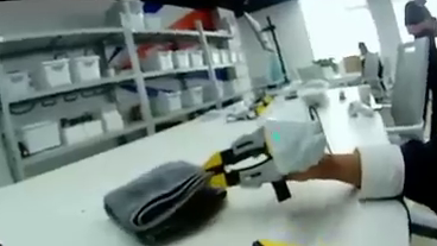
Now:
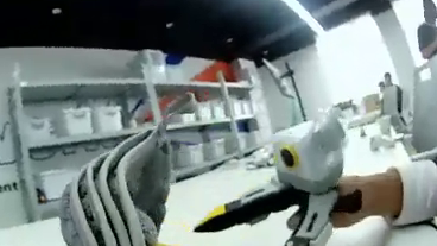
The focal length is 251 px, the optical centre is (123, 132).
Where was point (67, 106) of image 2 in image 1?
[44, 57]
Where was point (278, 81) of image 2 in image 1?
[258, 34]
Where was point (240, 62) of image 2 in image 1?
[219, 11]
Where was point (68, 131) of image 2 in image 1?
[47, 83]
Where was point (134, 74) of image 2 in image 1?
[112, 22]
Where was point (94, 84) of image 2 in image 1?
[71, 35]
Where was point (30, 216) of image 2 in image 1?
[13, 171]
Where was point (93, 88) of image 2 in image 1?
[70, 38]
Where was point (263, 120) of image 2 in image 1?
[241, 69]
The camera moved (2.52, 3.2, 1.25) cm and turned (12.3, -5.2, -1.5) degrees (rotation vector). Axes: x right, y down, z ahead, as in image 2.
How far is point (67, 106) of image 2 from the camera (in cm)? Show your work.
Same point in image 1: (44, 57)
Lens distortion: too large to triangulate
Depth ≈ 300.3 cm
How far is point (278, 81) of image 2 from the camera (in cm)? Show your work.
Same point in image 1: (258, 34)
Lens distortion: too large to triangulate
Depth ≈ 189.0 cm
